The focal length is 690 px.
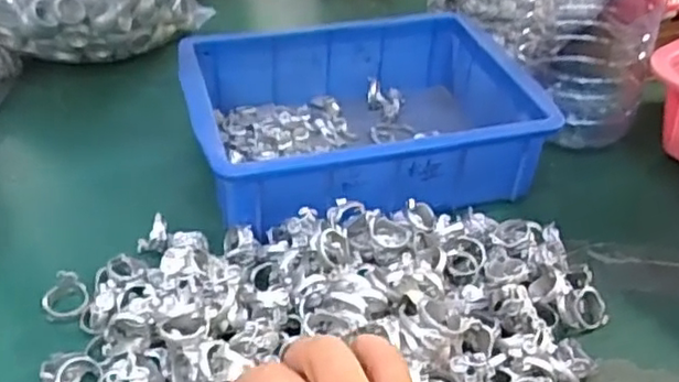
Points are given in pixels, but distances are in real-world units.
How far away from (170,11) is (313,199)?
302mm

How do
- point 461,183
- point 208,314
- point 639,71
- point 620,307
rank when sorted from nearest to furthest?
point 208,314 → point 620,307 → point 461,183 → point 639,71

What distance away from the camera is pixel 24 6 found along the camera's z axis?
21.48 inches

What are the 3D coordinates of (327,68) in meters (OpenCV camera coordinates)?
(-0.010, -0.102, 0.575)

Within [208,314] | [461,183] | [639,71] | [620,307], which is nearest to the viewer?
[208,314]

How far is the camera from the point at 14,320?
0.400 meters

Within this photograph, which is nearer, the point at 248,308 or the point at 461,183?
the point at 248,308

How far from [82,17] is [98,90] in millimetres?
75

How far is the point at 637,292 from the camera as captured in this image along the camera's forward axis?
0.440 m

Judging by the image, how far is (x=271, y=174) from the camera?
42.6 centimetres

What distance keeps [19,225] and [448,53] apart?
36.4 centimetres

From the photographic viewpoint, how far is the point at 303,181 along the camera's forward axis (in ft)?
1.435

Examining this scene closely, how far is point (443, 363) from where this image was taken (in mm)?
357

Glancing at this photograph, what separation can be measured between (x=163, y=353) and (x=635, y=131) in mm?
409

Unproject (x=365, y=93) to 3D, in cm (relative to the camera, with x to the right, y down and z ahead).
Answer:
(2.2, -8.4, 59.0)

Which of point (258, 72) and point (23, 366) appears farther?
point (258, 72)

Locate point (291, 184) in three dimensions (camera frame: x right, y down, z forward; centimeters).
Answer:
(-3.0, -0.4, 43.6)

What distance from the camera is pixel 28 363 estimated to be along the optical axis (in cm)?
37.7

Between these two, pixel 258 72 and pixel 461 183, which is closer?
pixel 461 183

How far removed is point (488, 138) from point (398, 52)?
16.1 centimetres

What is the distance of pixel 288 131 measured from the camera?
547 millimetres

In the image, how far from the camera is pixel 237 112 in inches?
22.16

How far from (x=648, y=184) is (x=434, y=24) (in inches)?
8.44
